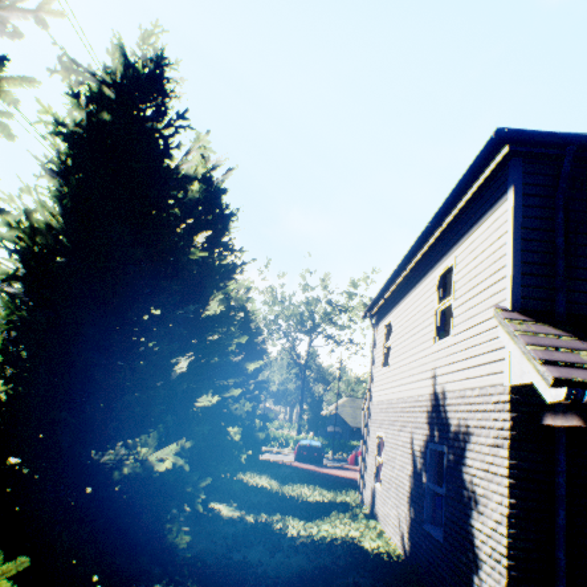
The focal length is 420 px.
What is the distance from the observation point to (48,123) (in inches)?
309

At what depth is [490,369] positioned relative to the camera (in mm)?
6036

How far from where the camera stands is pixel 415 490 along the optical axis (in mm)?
8545

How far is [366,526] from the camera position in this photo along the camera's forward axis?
1009 cm

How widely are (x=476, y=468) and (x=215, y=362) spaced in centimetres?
945

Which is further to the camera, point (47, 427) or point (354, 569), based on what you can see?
point (354, 569)

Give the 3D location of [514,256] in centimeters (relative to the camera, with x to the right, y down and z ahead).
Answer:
(301, -47, 593)

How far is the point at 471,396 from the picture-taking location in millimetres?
6552

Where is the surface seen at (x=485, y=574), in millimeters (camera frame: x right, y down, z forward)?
(2524, 3702, 5269)

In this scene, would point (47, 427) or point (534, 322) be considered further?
point (47, 427)

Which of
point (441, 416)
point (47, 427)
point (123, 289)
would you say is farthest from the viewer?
point (441, 416)

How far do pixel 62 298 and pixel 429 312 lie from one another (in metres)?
7.13

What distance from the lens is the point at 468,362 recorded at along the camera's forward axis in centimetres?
685

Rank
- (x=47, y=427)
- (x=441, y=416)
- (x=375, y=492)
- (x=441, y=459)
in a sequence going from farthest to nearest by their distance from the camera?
1. (x=375, y=492)
2. (x=441, y=459)
3. (x=441, y=416)
4. (x=47, y=427)

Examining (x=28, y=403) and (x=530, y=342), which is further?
(x=28, y=403)

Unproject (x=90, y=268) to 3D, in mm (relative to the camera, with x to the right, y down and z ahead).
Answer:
(-3293, -374, 6881)

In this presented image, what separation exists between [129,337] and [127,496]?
2464 mm

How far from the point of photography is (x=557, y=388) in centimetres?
416

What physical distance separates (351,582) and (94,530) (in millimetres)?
4639

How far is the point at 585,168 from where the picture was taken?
20.8ft

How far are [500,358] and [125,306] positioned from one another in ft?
19.2

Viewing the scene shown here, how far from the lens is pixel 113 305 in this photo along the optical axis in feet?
23.2

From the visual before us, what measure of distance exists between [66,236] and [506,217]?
257 inches
